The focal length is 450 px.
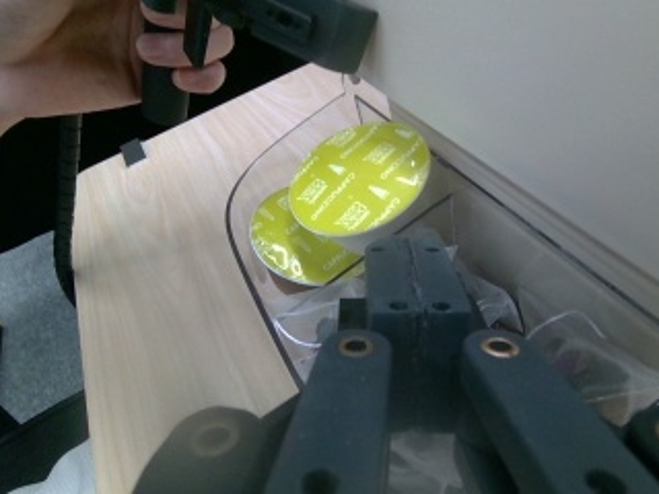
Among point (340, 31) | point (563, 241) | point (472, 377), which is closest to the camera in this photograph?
point (472, 377)

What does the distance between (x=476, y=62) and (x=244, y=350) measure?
0.674 ft

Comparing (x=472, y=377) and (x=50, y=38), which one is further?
(x=50, y=38)

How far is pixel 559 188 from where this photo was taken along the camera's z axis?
0.105 meters

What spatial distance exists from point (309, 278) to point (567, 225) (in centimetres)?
9.0

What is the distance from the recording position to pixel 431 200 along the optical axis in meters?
0.152

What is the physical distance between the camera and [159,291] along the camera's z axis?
32.0 cm

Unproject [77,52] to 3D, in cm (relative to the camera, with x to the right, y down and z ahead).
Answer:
(-11.6, -9.0, 21.5)

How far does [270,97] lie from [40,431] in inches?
15.58

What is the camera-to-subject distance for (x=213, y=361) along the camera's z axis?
0.266m

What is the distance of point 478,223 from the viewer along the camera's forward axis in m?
0.151

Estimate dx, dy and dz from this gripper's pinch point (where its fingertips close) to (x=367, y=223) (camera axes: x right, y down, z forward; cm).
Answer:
(-0.5, -1.4, 3.5)

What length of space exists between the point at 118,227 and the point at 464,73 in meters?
0.342

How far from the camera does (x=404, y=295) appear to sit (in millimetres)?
86

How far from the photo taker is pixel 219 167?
0.410 metres

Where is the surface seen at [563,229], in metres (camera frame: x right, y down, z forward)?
(0.061, -0.005, 0.112)

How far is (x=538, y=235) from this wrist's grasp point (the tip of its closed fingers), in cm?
4.5

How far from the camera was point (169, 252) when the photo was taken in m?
0.346

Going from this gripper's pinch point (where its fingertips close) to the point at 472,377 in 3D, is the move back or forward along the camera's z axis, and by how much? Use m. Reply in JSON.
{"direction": "back", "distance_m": 0.044}

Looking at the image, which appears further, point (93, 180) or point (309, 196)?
point (93, 180)

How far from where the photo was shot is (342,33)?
0.487ft

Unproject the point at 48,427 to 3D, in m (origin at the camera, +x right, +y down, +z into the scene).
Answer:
(-0.266, 0.171, 0.444)

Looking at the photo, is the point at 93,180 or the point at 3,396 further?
the point at 3,396

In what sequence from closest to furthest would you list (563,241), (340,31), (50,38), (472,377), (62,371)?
(472,377) < (563,241) < (340,31) < (50,38) < (62,371)

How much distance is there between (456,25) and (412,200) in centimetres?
5.3

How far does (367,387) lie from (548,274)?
9.1 cm

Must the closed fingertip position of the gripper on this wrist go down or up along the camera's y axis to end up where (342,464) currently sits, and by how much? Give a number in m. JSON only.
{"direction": "down", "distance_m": 0.018}
